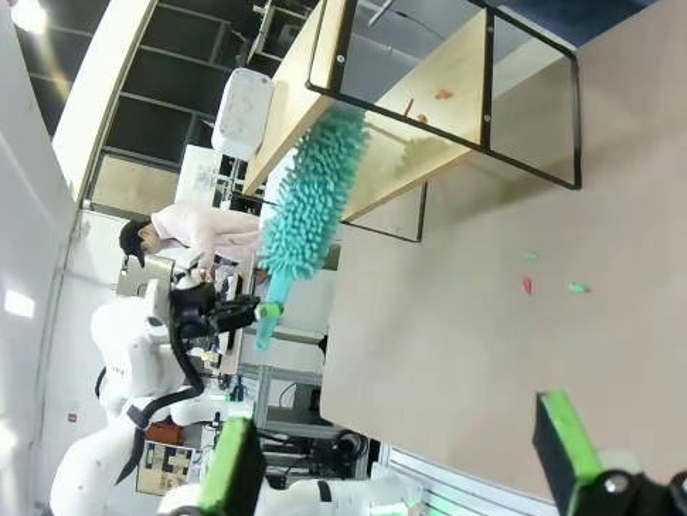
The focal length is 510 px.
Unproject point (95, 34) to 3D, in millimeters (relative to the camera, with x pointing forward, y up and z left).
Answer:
(5074, 2576, 2930)

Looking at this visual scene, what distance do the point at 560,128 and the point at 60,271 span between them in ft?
18.821

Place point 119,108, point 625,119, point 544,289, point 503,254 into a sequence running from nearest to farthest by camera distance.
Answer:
point 625,119 < point 544,289 < point 503,254 < point 119,108

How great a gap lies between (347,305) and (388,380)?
29.8 centimetres

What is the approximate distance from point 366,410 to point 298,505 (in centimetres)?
24.1

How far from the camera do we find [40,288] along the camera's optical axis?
14.544ft

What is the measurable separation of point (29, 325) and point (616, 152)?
5031 mm

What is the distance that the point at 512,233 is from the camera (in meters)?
0.694

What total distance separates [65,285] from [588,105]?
5.807 m

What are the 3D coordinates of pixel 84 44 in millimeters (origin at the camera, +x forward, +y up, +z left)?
(5034, 2447, 3044)

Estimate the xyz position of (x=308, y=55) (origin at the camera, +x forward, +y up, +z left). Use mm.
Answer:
(593, 248, 46)

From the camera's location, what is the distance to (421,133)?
66.1 centimetres

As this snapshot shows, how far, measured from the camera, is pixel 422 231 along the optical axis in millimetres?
935

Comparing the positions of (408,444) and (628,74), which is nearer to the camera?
(628,74)

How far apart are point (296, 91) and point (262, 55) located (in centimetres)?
598.3

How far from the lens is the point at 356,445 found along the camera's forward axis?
8.369 ft

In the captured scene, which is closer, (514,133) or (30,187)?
(514,133)

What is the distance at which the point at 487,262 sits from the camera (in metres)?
0.735

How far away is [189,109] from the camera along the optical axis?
5.785 metres

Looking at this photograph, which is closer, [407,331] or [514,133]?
[514,133]

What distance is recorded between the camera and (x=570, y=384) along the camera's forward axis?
0.531 metres

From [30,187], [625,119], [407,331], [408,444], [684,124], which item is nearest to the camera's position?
[684,124]

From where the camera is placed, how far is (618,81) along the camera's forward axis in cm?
54.1
